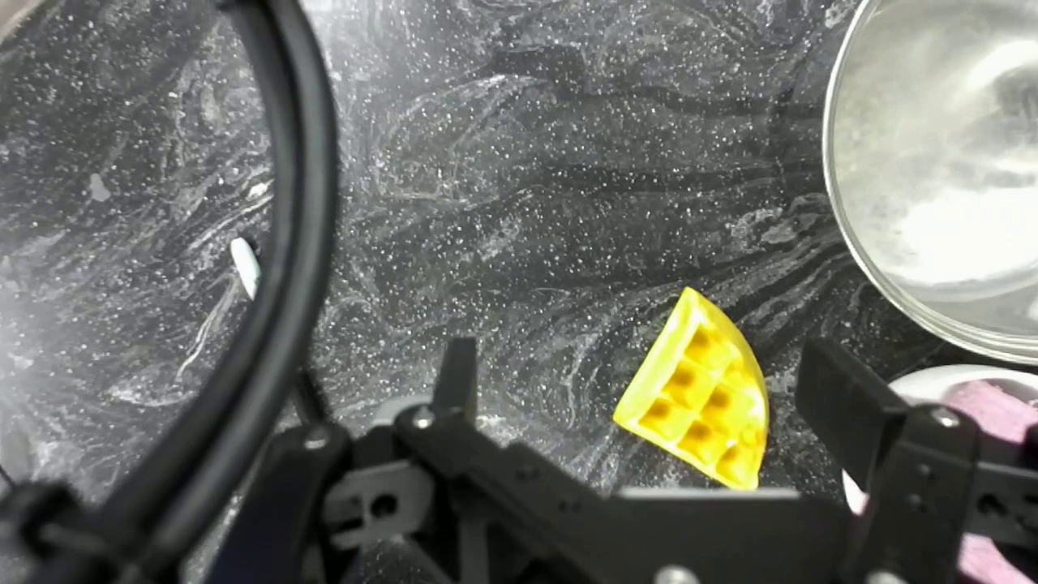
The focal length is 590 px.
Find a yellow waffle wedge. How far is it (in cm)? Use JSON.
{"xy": [709, 397], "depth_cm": 30.4}
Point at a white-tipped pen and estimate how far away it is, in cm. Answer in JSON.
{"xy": [245, 265], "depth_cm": 34.6}
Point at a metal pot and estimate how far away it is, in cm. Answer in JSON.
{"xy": [957, 146], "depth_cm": 29.7}
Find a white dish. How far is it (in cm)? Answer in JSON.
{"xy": [925, 384], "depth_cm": 30.1}
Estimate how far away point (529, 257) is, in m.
0.337
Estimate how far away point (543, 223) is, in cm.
33.3
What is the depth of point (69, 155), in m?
0.356
